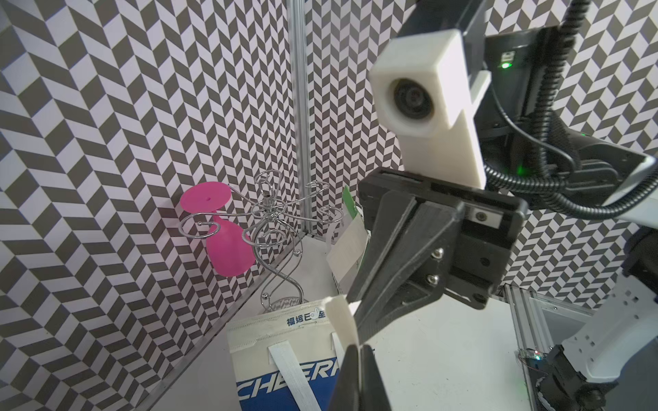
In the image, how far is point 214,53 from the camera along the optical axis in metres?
0.404

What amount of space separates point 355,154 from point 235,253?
429mm

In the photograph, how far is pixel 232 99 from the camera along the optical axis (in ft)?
1.516

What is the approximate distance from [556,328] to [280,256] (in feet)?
2.678

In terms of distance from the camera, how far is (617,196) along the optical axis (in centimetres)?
16.4

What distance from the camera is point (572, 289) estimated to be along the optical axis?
673 millimetres

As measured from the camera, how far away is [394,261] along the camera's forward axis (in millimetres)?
117

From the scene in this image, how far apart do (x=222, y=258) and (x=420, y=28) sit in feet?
1.493

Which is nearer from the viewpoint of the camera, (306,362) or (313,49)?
(306,362)

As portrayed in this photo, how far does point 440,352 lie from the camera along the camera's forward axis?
54.9cm

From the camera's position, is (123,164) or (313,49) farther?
(313,49)

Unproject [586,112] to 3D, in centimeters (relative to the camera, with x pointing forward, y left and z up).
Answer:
(47.6, -49.0, 21.3)

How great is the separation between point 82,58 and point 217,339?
50.6 centimetres

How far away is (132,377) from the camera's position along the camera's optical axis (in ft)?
1.341

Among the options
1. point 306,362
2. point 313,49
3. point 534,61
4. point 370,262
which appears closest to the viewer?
point 370,262

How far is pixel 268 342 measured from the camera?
0.974ft

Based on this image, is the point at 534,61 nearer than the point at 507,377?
Yes

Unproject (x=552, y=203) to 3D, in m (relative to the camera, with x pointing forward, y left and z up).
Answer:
(0.165, -0.145, 0.013)

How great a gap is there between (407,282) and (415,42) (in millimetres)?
117

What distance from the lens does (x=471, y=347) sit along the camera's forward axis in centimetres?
56.6

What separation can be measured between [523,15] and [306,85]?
48.9 centimetres

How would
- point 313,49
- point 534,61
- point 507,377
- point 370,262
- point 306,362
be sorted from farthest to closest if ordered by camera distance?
point 313,49 → point 507,377 → point 306,362 → point 534,61 → point 370,262

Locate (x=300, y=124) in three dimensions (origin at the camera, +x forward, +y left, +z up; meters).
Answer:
(0.678, 0.142, 0.266)
